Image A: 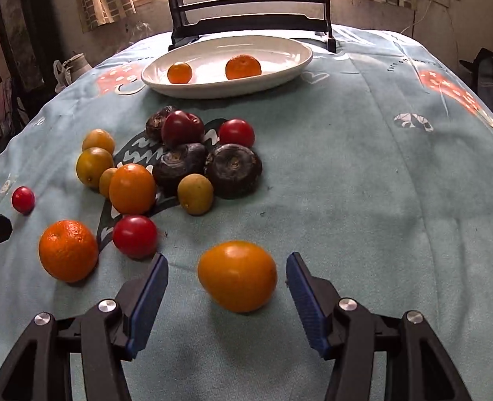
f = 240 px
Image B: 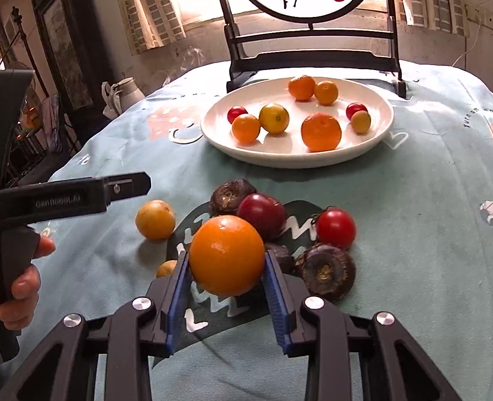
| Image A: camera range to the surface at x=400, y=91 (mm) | 250 |
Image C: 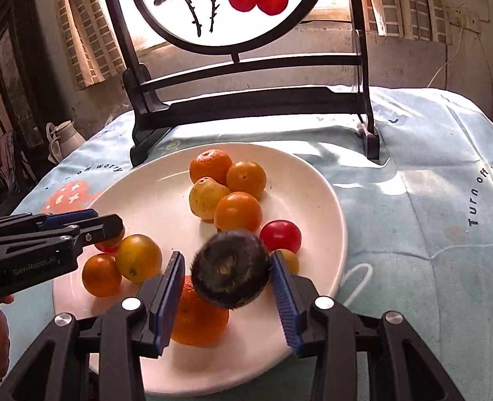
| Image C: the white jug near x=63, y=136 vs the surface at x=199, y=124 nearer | surface at x=199, y=124 |
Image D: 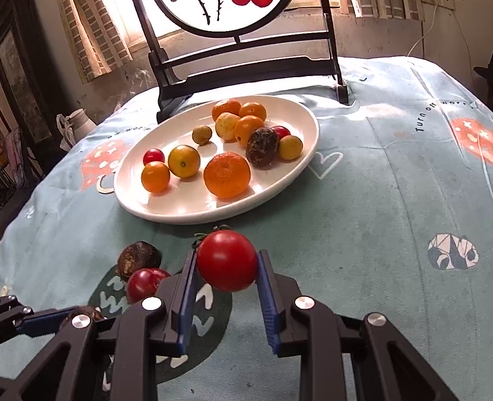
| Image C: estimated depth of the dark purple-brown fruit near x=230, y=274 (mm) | 106 |
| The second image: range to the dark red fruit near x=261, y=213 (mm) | 176 |
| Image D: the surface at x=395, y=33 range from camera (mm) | 695 |
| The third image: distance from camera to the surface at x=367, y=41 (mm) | 673 |
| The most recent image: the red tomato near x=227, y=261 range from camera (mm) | 105 |
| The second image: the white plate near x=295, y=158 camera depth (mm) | 208 |
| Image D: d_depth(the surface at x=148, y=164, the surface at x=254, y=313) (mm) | 101 |
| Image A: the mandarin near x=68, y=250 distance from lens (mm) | 123 |
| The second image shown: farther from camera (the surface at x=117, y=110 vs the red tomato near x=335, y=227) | surface at x=117, y=110 |
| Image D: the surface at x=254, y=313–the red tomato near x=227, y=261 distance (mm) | 75 |
